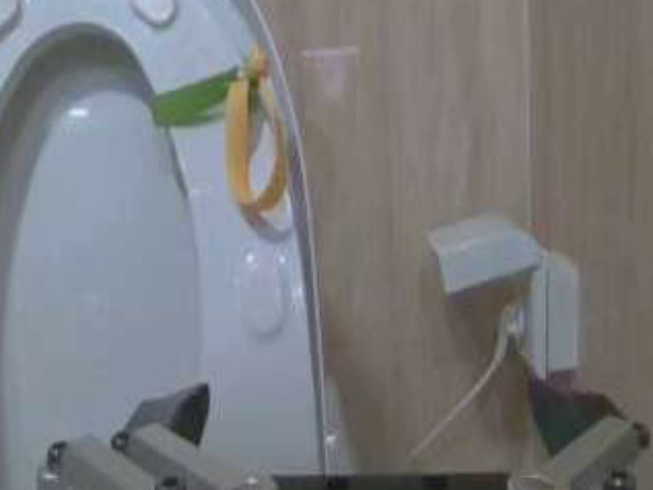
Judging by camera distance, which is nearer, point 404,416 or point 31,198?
point 31,198

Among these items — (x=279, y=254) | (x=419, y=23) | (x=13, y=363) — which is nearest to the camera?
(x=279, y=254)

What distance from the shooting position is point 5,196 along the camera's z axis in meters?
0.566

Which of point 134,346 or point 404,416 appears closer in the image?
point 134,346

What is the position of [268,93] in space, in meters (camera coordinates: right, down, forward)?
(-0.044, -0.089, 0.517)

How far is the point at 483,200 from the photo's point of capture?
0.865 meters

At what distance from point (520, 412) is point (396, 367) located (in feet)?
0.539

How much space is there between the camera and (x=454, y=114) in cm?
85.4

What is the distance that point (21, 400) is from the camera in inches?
22.13

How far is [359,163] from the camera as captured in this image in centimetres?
85.7

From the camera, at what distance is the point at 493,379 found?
860 millimetres

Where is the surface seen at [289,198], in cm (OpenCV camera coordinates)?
(-2.7, -2.7, 51.0)

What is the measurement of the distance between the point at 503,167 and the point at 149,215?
1.577 ft

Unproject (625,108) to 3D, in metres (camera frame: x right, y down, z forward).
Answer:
(0.275, -0.094, 0.593)

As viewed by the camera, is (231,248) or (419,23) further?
(419,23)

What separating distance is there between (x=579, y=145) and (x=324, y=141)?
0.317 metres

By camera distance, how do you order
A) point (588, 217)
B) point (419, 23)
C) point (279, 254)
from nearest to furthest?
point (279, 254) → point (588, 217) → point (419, 23)

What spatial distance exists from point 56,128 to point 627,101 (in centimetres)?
50.9

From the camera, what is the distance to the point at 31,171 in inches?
22.67

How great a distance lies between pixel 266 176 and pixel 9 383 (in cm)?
25.5

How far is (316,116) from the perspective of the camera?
2.792 ft

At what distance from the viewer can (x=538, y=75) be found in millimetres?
814

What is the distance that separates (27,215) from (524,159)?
591mm
